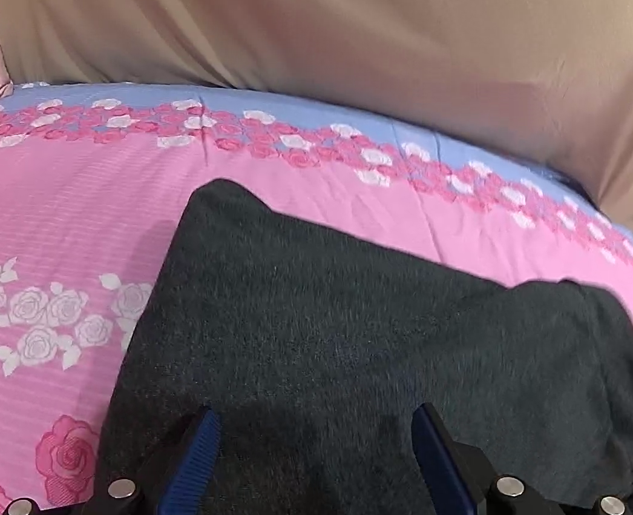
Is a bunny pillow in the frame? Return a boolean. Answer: False
